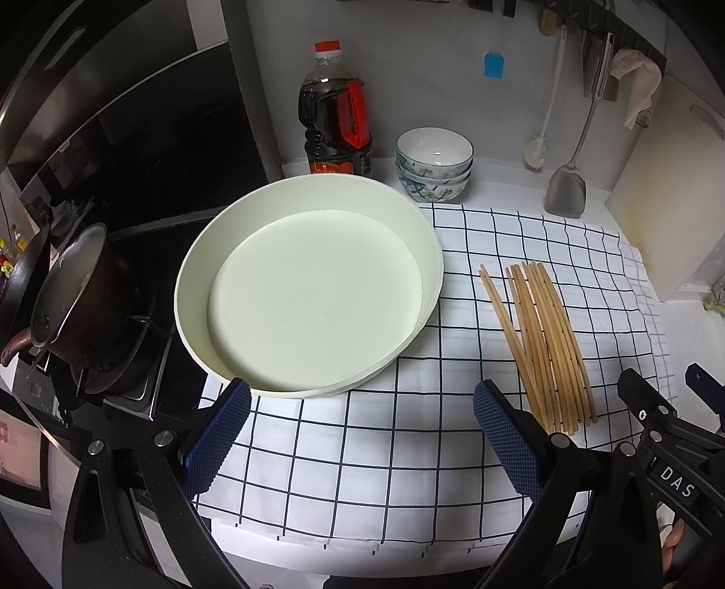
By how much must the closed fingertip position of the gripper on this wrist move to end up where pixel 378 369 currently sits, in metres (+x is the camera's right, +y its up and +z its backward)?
(0.012, -0.015, -0.073)

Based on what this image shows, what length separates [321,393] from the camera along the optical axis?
0.643 feet

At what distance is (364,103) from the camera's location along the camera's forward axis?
290mm

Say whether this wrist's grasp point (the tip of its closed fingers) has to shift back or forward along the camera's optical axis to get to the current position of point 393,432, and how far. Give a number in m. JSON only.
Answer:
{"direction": "forward", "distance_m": 0.119}

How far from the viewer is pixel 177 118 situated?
11.07 inches

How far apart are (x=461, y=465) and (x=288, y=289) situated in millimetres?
267

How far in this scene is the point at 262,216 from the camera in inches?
14.26

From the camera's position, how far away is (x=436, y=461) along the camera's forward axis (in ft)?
0.76

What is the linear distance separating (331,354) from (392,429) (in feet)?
0.32

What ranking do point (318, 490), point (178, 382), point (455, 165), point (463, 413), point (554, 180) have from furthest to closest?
1. point (554, 180)
2. point (455, 165)
3. point (178, 382)
4. point (463, 413)
5. point (318, 490)

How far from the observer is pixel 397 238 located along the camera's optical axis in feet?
1.15

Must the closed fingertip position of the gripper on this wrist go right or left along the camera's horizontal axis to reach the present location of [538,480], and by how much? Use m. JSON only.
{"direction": "right", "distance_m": 0.049}

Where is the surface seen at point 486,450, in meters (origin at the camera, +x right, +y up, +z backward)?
(0.124, -0.147, -0.231)

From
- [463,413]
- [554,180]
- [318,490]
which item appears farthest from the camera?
[554,180]

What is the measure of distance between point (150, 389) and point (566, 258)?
2.077ft

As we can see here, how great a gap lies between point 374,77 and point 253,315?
387 mm

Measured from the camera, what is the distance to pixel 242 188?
1.344 feet

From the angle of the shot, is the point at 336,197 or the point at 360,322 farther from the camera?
the point at 336,197

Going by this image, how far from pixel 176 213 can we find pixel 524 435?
60.6 cm

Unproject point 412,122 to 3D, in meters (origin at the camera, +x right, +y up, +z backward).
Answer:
(0.083, 0.300, -0.388)

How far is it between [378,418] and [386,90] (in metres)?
0.45

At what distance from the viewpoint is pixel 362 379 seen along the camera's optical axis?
207 millimetres

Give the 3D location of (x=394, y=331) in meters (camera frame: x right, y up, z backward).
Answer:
(0.032, -0.029, -0.282)

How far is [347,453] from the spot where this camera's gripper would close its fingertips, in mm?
154

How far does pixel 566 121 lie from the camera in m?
0.32

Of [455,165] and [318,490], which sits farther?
[455,165]

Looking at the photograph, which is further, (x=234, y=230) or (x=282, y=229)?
(x=282, y=229)
